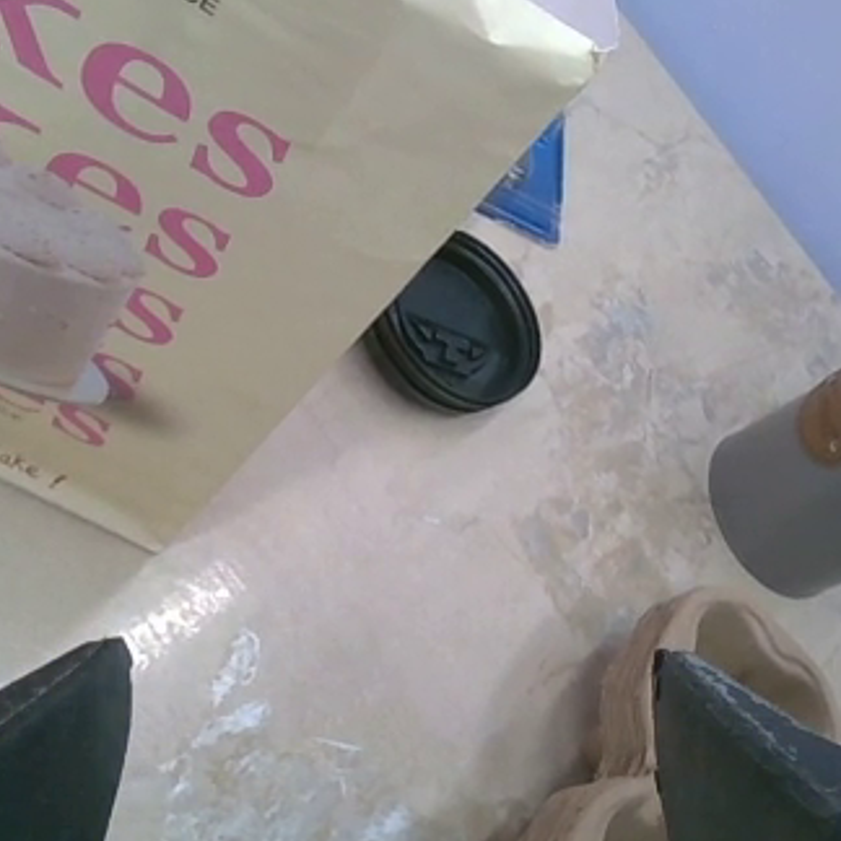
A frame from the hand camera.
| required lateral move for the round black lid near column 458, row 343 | right |
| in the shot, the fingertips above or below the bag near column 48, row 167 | below |
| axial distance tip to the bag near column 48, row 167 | 13.0 cm |
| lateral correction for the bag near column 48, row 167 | left |
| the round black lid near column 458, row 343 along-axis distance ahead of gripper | 30.2 cm |
